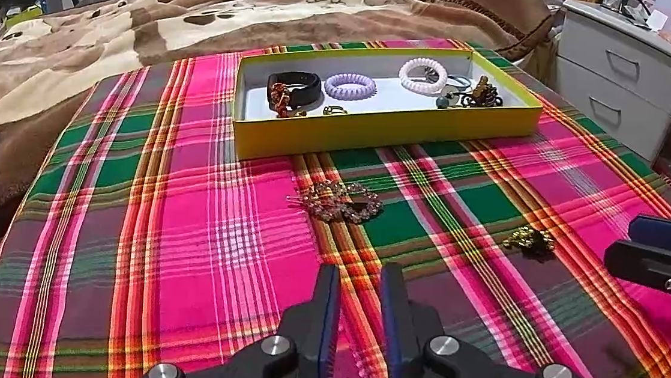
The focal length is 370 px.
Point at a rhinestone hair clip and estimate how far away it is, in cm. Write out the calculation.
Position in the image: (341, 201)
Endpoints: (294, 196), (382, 209)
Size in pixels = √((382 - 294)² + (209 - 196)²) = 89 px
Physical size ≈ 6.1 cm
Distance = focal length × physical size / size in pixels = 370 × 6.1 / 89 = 25.4 cm
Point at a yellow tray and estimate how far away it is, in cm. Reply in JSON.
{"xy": [385, 131], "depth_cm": 29.6}
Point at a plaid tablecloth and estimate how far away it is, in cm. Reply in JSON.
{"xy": [176, 250], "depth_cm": 20.3}
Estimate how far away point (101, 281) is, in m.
0.175
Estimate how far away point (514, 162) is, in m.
0.302
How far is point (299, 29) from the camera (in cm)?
75.3
